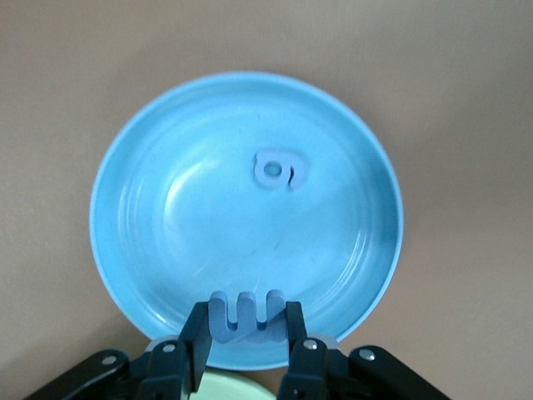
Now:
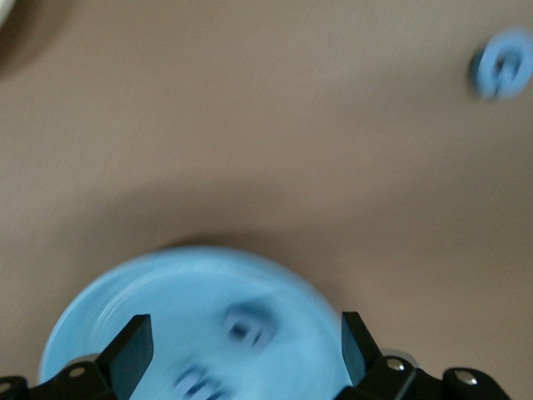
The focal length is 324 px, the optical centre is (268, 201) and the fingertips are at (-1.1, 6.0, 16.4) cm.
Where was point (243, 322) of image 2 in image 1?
[274, 161]
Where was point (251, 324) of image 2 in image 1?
[282, 162]
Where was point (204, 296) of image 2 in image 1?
[231, 142]
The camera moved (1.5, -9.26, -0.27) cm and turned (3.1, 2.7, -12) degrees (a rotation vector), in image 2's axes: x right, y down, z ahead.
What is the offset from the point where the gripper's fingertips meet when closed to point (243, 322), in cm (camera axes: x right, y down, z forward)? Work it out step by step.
Match in image 1: (274, 161)
Lens distortion: small
Corrected for the turn = (274, 161) rotated by (-3.1, -2.7, 12) degrees = (265, 179)
Parallax in y = 179 - 322 = -143 px
Pixels from centre = 179 - 201 = -22 px
Depth = (focal length * move down - pixels from centre * move ahead) / parallax = (324 * (-9.26) - (-22) * (-0.27)) / (-143) = (-3000.24 - 5.94) / (-143) = -3006.18 / (-143) = 21.0 cm
Right of the camera = (x - centre x) * depth / focal length = (243 - 268) * 21.0 / 324 = -1.6 cm
Down from the camera = (y - centre y) * depth / focal length = (322 - 201) * 21.0 / 324 = 7.8 cm
Offset = (right, down, depth) - fingertips = (-1.6, 7.8, 21.0) - (-1.1, 6.0, 16.4) = (-0.5, 1.8, 4.6) cm
Between the fingers? no
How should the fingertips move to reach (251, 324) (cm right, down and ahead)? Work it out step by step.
Match in image 1: (282, 162)
Lens distortion: small
Corrected for the turn = (282, 162) rotated by (-3.1, -2.7, 12) degrees = (273, 182)
Parallax in y = 182 - 324 = -142 px
Pixels from centre = 182 - 201 = -19 px
Depth = (focal length * move down - pixels from centre * move ahead) / parallax = (324 * (-9.26) - (-19) * (-0.27)) / (-142) = (-3000.24 - 5.13) / (-142) = -3005.37 / (-142) = 21.2 cm
Right of the camera = (x - centre x) * depth / focal length = (251 - 268) * 21.2 / 324 = -1.1 cm
Down from the camera = (y - centre y) * depth / focal length = (324 - 201) * 21.2 / 324 = 8.0 cm
Offset = (right, down, depth) - fingertips = (-1.1, 8.0, 21.2) - (-1.1, 6.0, 16.4) = (0.0, 2.0, 4.8) cm
Between the fingers? no
